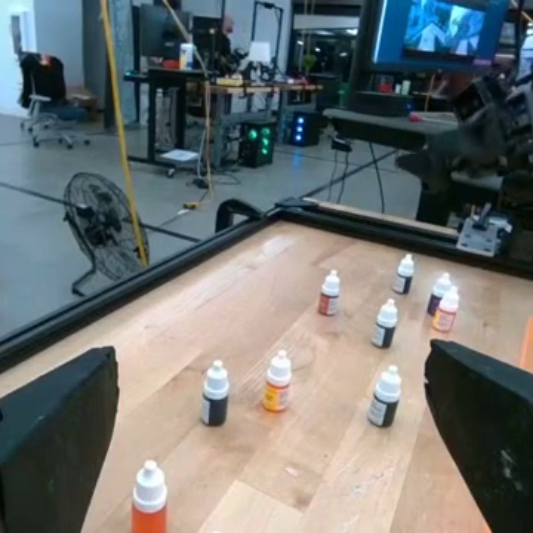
Reading this image like a line of Arabic text, which would you reach first, the orange bottle @ [150, 495] or the tiny white-topped bottle @ [387, 320]?
The tiny white-topped bottle
Of the orange bottle @ [150, 495] and the small food coloring bottle @ [277, 372], how many sit further right in the photo than the small food coloring bottle @ [277, 372]: none or one?
None
Is the sign of range_to(the tiny white-topped bottle @ [387, 320]) minus range_to(the orange bottle @ [150, 495]) positive or negative?
Positive
Would the orange bottle @ [150, 495] need a longer hook than the tiny white-topped bottle @ [387, 320] to pull it in to the camera?
No
If you read the image row by row starting at the bottom edge, which of the orange bottle @ [150, 495] or the tiny white-topped bottle @ [387, 320] comes up first?
The orange bottle
Suppose the picture is spun 180°: on which side of the tiny white-topped bottle @ [387, 320] does the small food coloring bottle @ [277, 372] land, right or left?
Right
